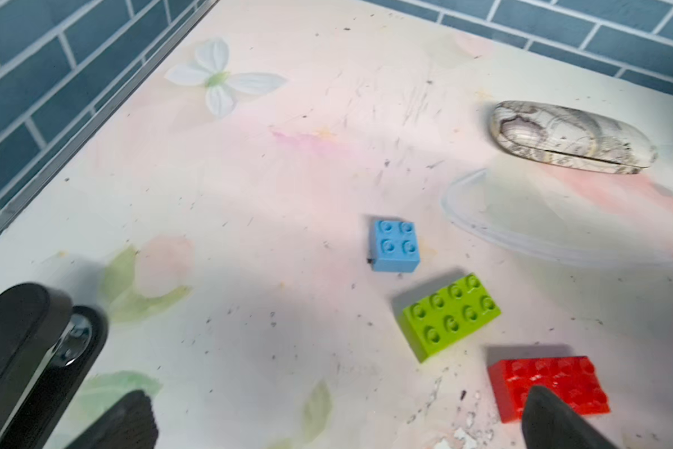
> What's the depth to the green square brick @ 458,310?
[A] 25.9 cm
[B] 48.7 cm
[A]
